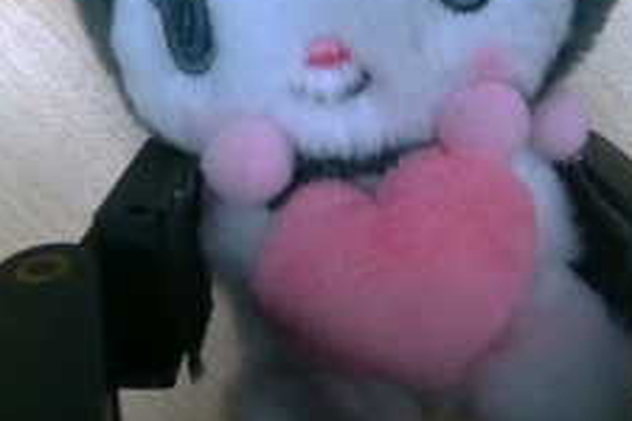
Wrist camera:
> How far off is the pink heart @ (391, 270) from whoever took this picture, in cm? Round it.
Estimated at 7 centimetres.
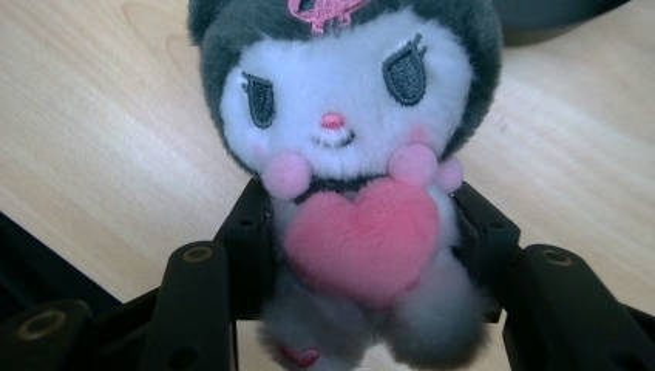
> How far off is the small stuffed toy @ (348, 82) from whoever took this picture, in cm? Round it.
Estimated at 7 centimetres.
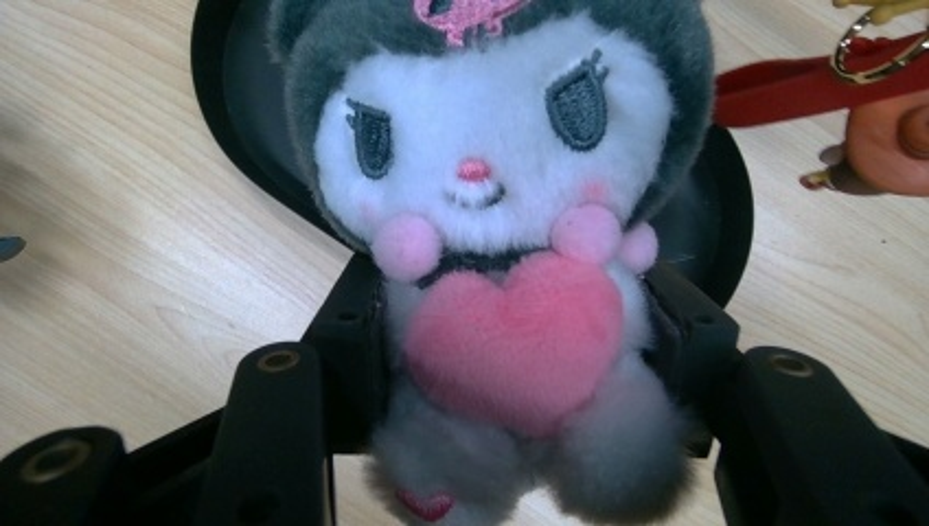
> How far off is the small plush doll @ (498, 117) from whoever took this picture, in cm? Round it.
Estimated at 7 centimetres.
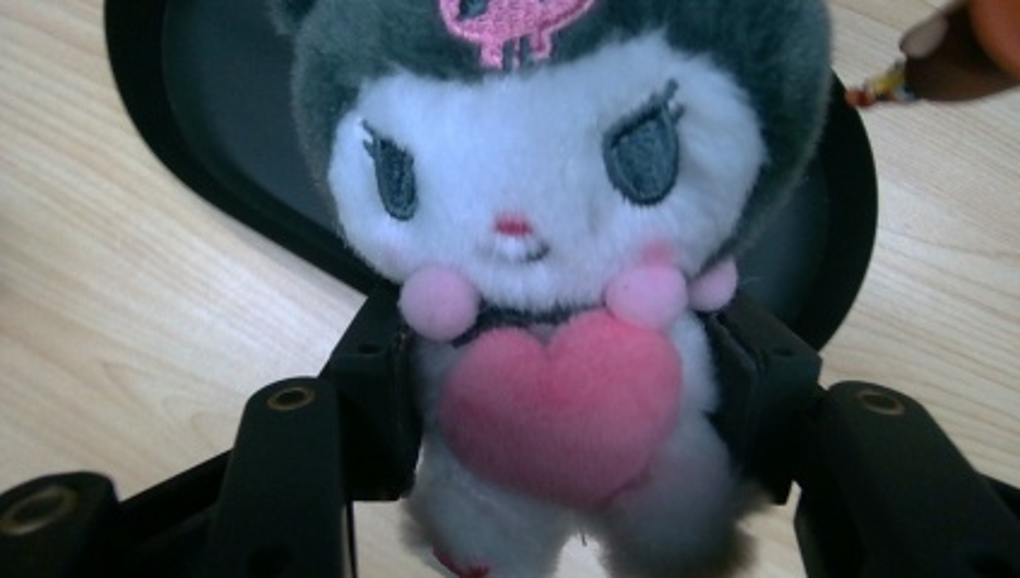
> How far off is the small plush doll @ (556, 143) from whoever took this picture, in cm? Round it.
Estimated at 7 centimetres.
